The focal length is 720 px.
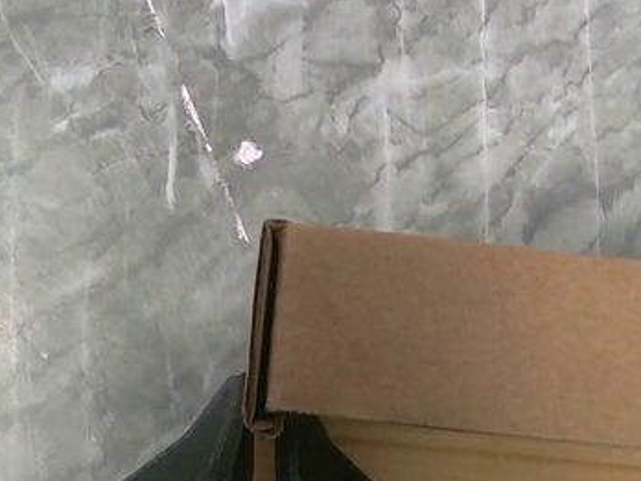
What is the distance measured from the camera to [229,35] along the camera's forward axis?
0.587 ft

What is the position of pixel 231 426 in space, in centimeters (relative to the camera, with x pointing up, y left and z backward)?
(-2.9, 1.4, -11.0)

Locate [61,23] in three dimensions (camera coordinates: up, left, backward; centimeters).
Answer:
(4.9, 5.9, -16.7)

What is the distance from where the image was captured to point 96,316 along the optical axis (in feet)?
0.515

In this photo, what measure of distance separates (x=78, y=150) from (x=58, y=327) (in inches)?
1.57

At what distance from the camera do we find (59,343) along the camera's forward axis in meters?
0.154

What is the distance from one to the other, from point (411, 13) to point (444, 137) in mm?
34

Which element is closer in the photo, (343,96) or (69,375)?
(69,375)

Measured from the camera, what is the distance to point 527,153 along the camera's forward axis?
0.200 meters

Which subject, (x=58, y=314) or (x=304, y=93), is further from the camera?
(x=304, y=93)

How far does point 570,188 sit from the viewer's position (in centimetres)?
20.2

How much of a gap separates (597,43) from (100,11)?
13.7cm

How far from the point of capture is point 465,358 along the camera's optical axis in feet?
0.310

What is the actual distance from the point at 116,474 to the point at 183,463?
0.219 feet

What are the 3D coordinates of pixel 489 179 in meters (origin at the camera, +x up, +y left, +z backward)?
(0.016, -0.044, -0.195)

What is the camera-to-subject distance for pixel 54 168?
0.526 ft

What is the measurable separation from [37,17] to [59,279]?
2.35 inches

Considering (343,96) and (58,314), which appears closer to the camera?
(58,314)

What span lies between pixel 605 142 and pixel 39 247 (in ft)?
0.504

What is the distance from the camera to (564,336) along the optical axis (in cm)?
9.7

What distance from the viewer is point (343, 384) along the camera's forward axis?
0.307ft
